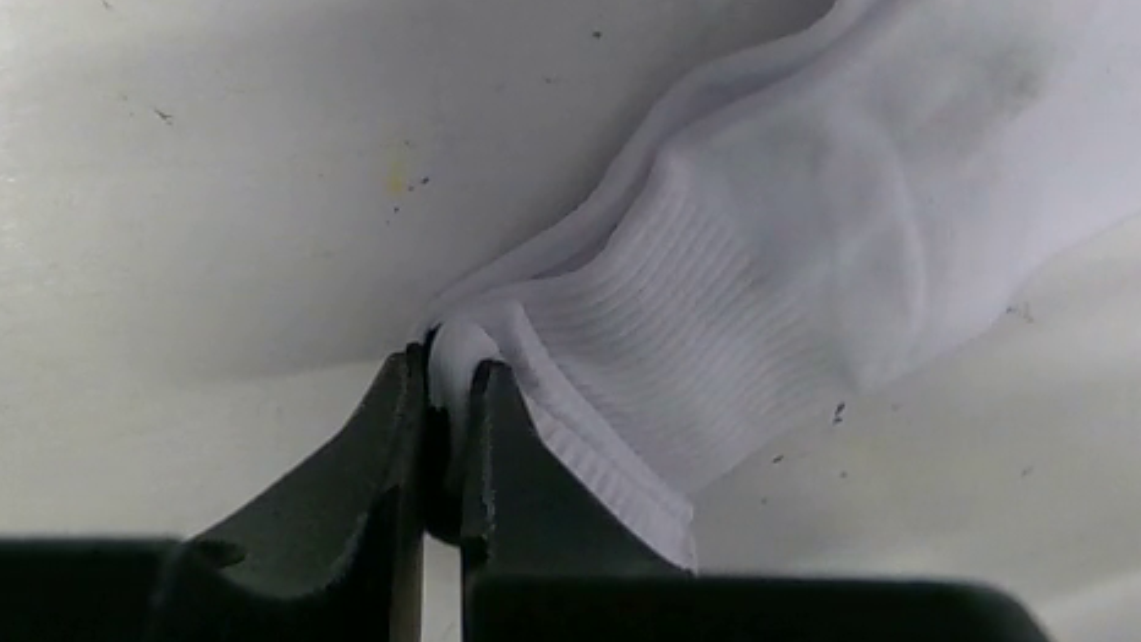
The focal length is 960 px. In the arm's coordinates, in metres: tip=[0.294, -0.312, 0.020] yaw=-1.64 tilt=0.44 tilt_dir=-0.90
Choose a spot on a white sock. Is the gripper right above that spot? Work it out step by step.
White sock: at (819, 234)
Spot straight below the gripper: (441, 343)
Error right in the picture ≈ 0.066 m
Error up in the picture ≈ 0.012 m
Picture right, in the arm's axes = (cos(yaw), sin(yaw)) = (cos(-1.64), sin(-1.64)) = (-0.069, -0.998)
Picture up, in the arm's axes = (-sin(yaw), cos(yaw)) = (0.998, -0.069)
Move = error right × picture right + error up × picture up = 0.066 × (-0.069, -0.998) + 0.012 × (0.998, -0.069) = (0.007, -0.067) m
Goal = tip + move = (0.294, -0.312) + (0.007, -0.067) = (0.301, -0.379) m
Distance to move = √(0.007² + (-0.067)²) = 0.067 m
Lined up (within 0.02 m)? 0.067 ≥ 0.02, so no
